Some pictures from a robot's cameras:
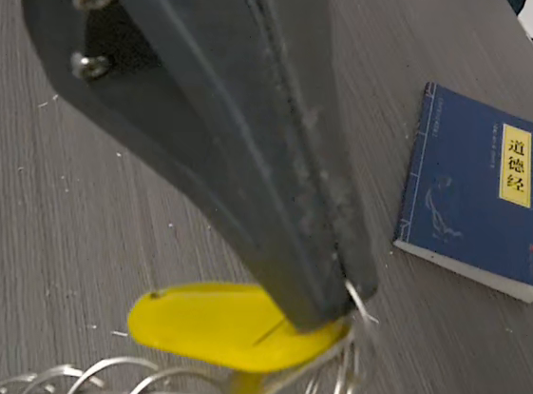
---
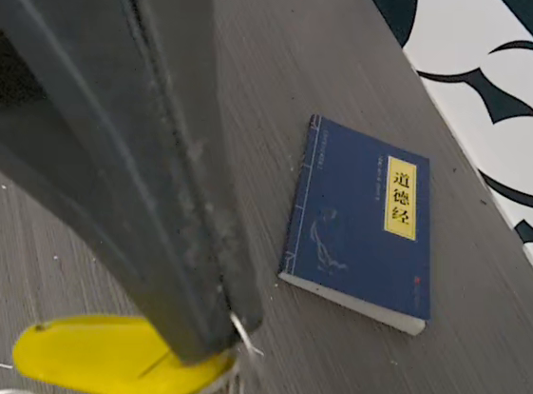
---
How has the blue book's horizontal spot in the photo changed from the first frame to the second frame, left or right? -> Left.
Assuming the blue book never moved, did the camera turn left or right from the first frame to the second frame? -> Right.
